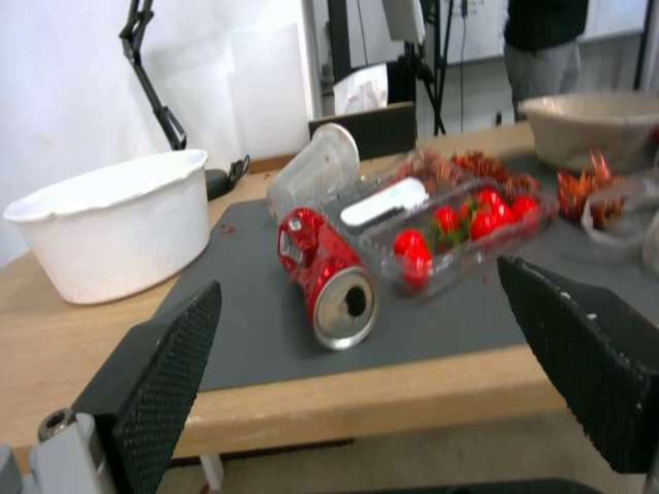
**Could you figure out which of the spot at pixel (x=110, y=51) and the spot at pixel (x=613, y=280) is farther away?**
the spot at pixel (x=110, y=51)

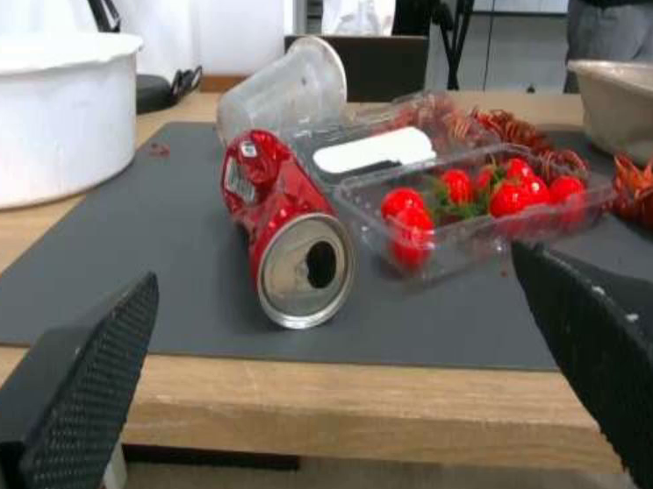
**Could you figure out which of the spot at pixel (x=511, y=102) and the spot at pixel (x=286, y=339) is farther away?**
the spot at pixel (x=511, y=102)

